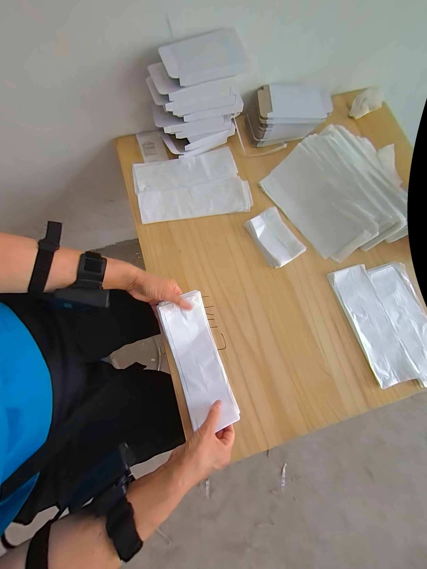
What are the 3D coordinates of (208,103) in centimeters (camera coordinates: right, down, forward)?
(-1.0, -37.6, 40.8)

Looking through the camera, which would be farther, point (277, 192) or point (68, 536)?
point (277, 192)

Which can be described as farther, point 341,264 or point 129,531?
point 341,264

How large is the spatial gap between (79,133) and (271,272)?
57.4 cm

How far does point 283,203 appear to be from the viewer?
473 mm

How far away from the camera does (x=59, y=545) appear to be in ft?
0.670

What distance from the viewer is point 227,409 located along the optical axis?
0.356 meters

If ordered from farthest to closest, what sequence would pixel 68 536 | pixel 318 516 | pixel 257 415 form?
pixel 318 516
pixel 257 415
pixel 68 536

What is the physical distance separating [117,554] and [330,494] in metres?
0.919

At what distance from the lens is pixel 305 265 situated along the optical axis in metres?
0.445

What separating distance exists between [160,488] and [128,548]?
0.052 meters

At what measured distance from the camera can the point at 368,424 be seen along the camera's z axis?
0.834 m

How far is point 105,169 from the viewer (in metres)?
0.556

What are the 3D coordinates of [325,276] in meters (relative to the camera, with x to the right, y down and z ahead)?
(0.253, -0.019, 0.443)

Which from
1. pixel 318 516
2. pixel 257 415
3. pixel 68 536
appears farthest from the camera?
pixel 318 516

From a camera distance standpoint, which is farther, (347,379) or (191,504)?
(191,504)

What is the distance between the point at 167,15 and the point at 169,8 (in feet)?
0.049

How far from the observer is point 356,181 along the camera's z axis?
42.4cm

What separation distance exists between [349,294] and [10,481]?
0.638 m

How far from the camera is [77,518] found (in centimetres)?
22.1

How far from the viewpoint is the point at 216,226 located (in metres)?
0.465

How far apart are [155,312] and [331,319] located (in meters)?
0.372

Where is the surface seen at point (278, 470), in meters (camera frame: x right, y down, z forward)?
(0.247, 0.705, 0.744)
